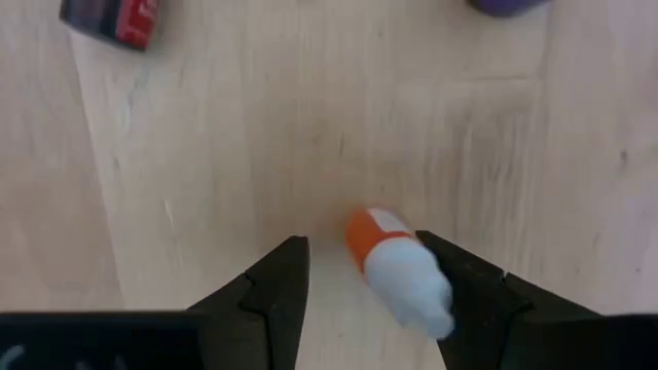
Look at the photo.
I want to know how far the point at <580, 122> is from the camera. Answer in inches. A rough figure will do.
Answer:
4 inches
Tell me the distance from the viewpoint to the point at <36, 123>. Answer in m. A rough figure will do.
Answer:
0.09 meters
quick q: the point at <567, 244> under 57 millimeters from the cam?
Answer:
no
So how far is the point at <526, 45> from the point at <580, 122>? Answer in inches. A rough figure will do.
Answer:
1 inch
